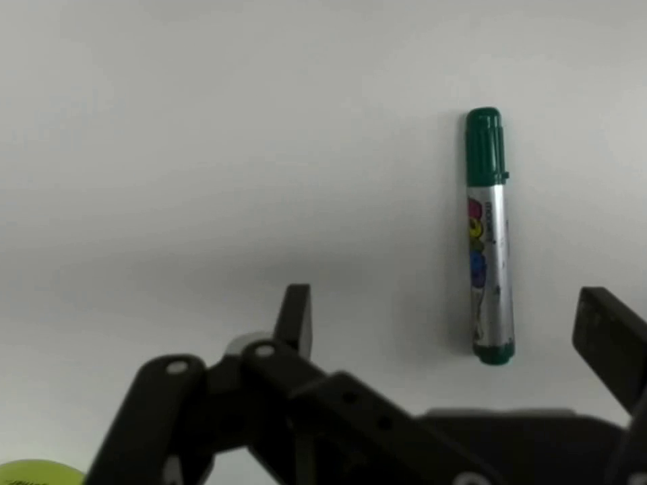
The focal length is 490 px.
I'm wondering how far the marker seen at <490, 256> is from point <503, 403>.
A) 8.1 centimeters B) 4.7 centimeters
A)
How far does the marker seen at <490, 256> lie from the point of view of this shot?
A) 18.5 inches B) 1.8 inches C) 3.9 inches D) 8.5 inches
D)
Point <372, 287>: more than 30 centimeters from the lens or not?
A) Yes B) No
B)
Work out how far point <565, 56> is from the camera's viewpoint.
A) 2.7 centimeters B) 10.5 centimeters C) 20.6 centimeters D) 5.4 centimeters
C)
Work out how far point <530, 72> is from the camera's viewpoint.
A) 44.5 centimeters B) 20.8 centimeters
B)
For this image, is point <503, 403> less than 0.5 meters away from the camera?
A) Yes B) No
A)
